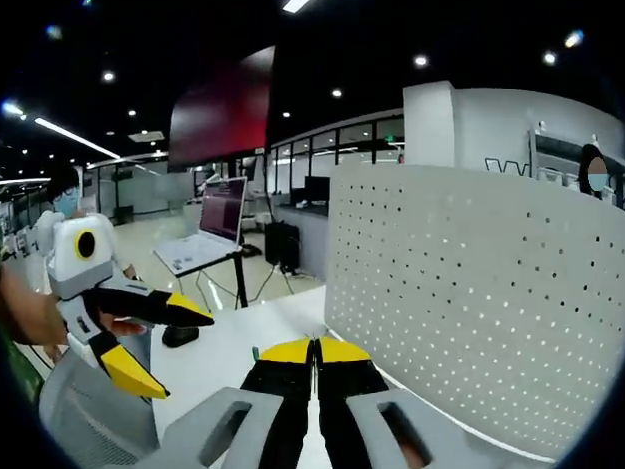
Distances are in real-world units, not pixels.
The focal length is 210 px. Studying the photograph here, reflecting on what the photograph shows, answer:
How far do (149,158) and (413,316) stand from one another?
258.57 inches

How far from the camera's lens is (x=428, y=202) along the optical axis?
241 mm

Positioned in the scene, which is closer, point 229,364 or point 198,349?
point 229,364

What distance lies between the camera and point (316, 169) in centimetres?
502.1

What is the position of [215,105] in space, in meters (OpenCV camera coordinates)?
(-0.328, -0.440, 0.564)

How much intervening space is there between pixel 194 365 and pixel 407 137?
9.570ft

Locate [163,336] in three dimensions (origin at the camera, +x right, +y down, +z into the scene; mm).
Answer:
(-343, 230, 353)

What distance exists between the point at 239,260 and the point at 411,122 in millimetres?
2604

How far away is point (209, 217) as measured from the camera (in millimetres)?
819

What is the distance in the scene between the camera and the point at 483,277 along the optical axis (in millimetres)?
182

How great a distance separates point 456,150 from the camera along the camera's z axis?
188.4cm

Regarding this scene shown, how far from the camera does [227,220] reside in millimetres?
727

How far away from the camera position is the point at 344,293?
41.0 cm

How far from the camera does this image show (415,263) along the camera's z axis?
10.55 inches

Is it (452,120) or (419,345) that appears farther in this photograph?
(452,120)

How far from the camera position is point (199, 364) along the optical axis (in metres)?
0.325

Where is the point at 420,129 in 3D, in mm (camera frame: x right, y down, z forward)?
(1332, -1315, 2143)

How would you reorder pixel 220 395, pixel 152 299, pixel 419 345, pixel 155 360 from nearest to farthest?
pixel 220 395 → pixel 152 299 → pixel 419 345 → pixel 155 360

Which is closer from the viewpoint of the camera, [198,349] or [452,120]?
[198,349]

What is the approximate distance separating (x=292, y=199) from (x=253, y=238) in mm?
1518

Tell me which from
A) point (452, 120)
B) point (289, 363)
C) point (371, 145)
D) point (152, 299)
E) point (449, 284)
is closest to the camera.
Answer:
point (289, 363)

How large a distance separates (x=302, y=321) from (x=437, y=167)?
0.457 m

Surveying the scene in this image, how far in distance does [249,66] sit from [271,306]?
2.396 ft
